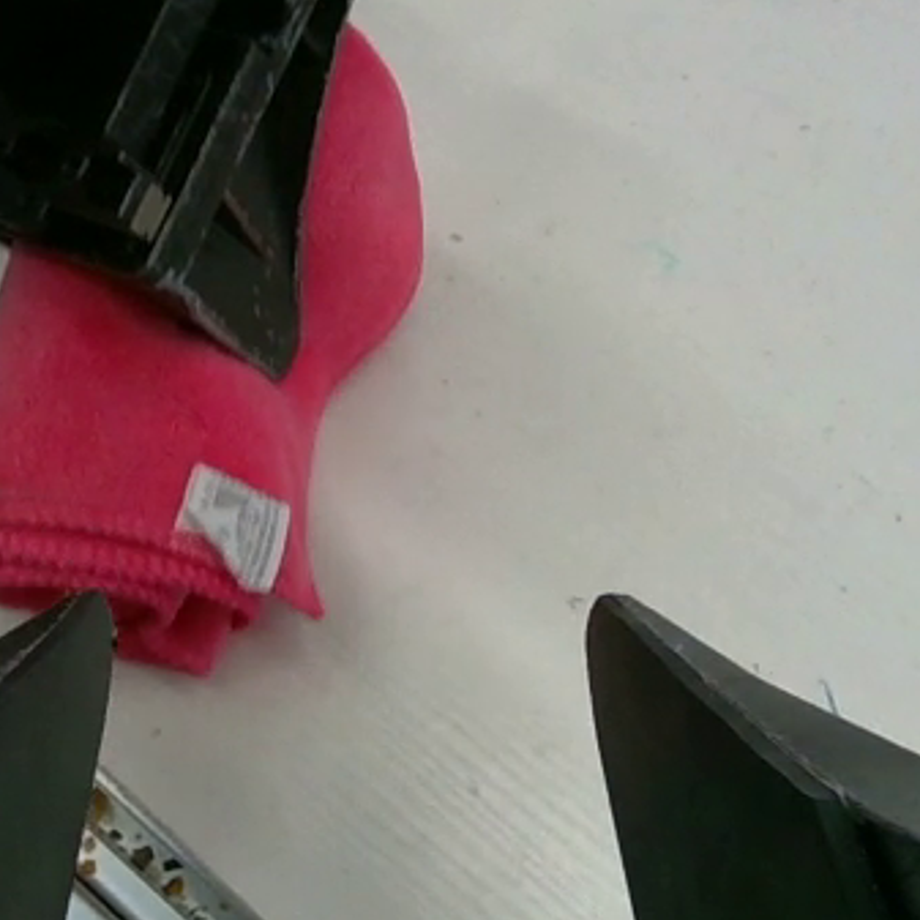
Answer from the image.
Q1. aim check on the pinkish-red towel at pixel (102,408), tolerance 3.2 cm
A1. no

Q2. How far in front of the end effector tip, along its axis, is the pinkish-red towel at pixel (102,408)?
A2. 7.6 cm

